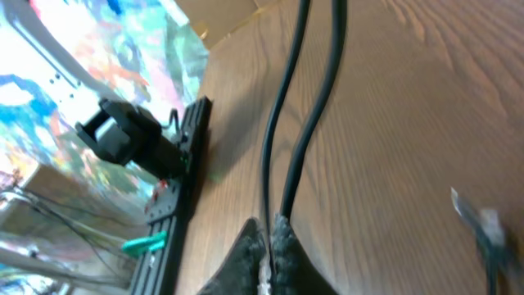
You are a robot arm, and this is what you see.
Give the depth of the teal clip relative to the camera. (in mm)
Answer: 377 mm
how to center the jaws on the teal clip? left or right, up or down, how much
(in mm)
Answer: Left by 179 mm, down by 216 mm
